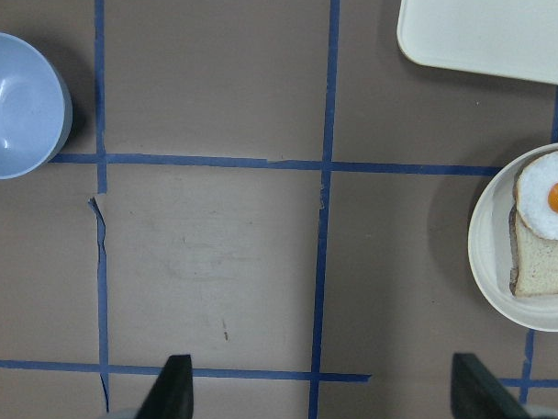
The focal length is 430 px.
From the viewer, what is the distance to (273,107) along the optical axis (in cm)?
45.0

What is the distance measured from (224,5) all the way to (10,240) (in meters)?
0.34

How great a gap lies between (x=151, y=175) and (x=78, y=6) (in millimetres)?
187

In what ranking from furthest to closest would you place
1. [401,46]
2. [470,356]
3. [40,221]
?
1. [40,221]
2. [401,46]
3. [470,356]

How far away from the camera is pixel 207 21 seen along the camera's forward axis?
44.0cm

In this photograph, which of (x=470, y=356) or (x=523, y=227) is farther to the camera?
(x=523, y=227)

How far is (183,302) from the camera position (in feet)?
1.56

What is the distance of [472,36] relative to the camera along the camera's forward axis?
0.44 metres

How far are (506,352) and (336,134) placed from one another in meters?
0.31

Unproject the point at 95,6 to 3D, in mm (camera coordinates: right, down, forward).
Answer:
(-188, -208, 440)

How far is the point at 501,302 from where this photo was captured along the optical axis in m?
0.45

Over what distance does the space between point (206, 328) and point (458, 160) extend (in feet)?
1.09

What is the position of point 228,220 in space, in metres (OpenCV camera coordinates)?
(-0.054, 0.013, 0.464)

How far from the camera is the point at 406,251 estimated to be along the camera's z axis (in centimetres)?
46.6

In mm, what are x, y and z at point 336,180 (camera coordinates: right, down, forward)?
(62, -31, 458)

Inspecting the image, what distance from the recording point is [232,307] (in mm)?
476

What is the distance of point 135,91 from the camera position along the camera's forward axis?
0.45 m

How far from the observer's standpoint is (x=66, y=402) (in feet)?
1.61

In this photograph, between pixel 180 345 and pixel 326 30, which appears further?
pixel 180 345

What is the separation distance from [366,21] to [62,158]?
351 mm

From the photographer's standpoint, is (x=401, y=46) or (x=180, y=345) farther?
(x=180, y=345)

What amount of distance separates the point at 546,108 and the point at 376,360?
0.33m

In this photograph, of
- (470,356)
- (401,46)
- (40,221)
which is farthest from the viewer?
(40,221)
